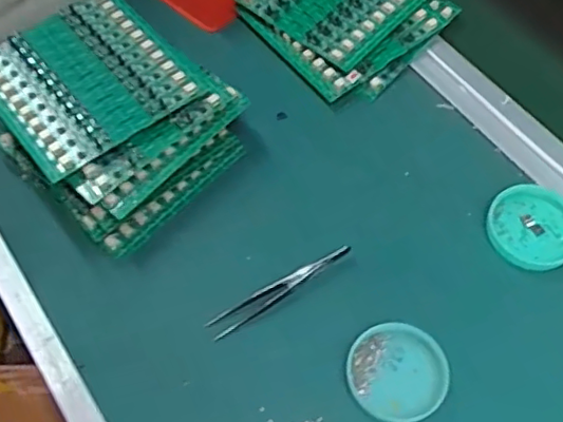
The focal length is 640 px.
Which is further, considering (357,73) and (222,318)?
(357,73)

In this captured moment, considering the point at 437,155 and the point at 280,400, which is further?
the point at 437,155

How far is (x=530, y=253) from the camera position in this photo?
0.485 metres

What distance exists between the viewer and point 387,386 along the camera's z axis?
425 millimetres

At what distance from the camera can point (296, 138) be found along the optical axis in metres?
0.538

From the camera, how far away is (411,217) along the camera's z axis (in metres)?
0.510

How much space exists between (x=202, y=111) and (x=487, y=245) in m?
0.240

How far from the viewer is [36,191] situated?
503 millimetres

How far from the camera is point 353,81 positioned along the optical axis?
554 mm

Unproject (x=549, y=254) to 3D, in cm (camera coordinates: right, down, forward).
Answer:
(20.0, 3.3, 48.2)

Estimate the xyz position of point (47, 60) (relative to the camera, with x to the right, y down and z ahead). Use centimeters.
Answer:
(-18.1, -11.6, 48.9)

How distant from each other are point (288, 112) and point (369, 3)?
13.0 centimetres

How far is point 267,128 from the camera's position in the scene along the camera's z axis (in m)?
0.539

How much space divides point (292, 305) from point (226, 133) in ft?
0.499

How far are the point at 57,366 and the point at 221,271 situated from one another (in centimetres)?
13.2

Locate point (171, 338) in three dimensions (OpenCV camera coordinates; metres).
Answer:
(-0.077, 0.090, 0.446)

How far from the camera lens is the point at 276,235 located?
488 mm

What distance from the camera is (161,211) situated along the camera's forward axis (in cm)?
49.5

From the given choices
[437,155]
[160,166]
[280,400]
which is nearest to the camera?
[280,400]

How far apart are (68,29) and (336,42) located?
0.737 feet

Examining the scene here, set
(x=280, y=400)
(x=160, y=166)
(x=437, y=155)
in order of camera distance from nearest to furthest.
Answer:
(x=280, y=400) → (x=160, y=166) → (x=437, y=155)

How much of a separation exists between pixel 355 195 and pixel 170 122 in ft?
0.514

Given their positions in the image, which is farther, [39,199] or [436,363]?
[39,199]
